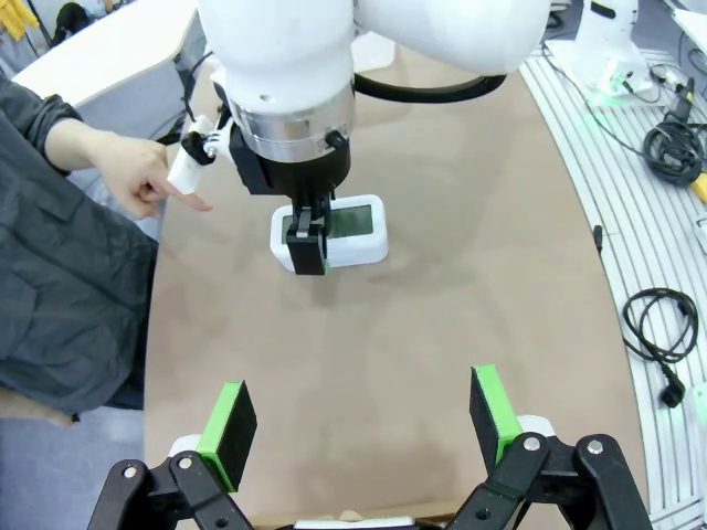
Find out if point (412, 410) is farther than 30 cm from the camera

yes

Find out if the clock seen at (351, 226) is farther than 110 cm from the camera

no

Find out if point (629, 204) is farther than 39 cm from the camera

yes

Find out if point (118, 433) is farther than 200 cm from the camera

no

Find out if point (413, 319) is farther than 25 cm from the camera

yes

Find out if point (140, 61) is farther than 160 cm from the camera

no

